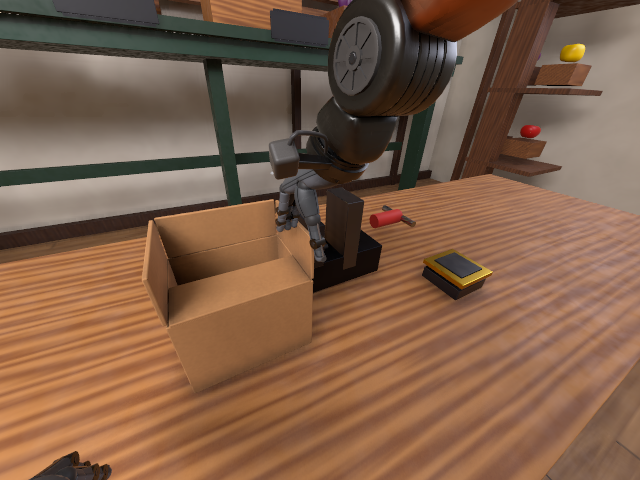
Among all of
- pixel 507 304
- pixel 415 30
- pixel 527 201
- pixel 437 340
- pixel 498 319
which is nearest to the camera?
pixel 415 30

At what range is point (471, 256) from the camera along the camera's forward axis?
718 millimetres

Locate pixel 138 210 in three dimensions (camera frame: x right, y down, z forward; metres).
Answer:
(-1.710, -0.278, 2.311)

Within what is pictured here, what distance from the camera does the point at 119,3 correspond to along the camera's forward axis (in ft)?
3.27

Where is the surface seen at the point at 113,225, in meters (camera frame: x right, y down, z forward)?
(-1.856, -0.130, 2.206)

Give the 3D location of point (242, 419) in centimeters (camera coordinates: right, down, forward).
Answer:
(-11.0, 25.4, 34.8)

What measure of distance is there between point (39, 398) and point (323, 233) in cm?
50.2

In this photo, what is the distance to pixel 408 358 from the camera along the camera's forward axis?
43.5cm

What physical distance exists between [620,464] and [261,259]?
1525mm

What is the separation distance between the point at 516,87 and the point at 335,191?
2338mm

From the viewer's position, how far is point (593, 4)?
1.71 m

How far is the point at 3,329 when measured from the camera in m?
0.46

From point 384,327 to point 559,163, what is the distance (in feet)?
10.70

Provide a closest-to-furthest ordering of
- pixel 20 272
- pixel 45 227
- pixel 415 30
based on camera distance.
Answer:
pixel 415 30, pixel 20 272, pixel 45 227

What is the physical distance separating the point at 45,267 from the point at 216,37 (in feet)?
4.12

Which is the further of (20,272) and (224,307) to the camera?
(20,272)

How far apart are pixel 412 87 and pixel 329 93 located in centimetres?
287.2

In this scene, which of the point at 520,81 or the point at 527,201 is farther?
the point at 520,81

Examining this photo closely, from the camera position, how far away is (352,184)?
10.692ft

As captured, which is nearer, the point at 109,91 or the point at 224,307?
the point at 224,307

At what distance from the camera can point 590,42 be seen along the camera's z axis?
218.1 centimetres

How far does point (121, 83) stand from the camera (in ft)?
6.11

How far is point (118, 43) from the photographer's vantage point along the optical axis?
1084 millimetres
